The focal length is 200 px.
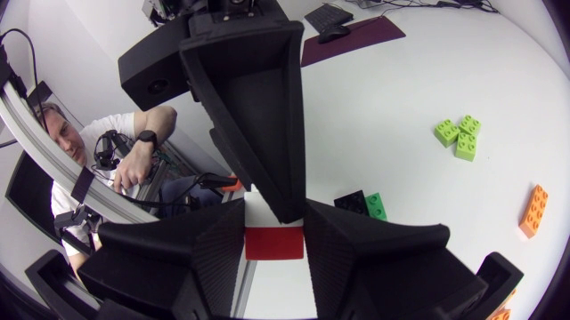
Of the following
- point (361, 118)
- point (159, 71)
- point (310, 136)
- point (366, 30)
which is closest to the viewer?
point (159, 71)

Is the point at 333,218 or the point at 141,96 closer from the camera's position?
the point at 333,218

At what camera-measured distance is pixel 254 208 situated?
10.5 cm

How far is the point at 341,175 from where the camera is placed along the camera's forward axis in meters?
0.296

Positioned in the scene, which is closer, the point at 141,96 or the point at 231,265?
the point at 231,265

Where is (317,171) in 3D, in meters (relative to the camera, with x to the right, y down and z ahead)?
(0.065, 0.035, 0.325)

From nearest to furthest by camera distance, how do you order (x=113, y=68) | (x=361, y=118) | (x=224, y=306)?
1. (x=224, y=306)
2. (x=361, y=118)
3. (x=113, y=68)

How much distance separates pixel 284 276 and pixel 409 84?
0.404 meters

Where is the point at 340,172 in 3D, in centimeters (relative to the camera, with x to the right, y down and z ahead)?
(9.7, 3.4, 30.1)

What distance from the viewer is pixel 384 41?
461 millimetres

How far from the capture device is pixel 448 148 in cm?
21.6

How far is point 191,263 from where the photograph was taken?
0.126 feet

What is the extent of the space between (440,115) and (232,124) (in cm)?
34.0

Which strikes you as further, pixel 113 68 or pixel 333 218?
pixel 113 68

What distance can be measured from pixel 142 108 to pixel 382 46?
1.862 ft

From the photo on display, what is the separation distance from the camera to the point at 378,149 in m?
0.287

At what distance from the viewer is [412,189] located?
22.0 centimetres

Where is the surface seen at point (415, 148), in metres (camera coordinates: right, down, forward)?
(0.204, -0.001, 0.250)

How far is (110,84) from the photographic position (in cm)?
88.6

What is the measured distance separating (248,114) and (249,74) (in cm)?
2.0

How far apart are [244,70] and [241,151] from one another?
38mm

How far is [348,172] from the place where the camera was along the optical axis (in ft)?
0.958

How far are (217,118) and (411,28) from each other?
66.9cm
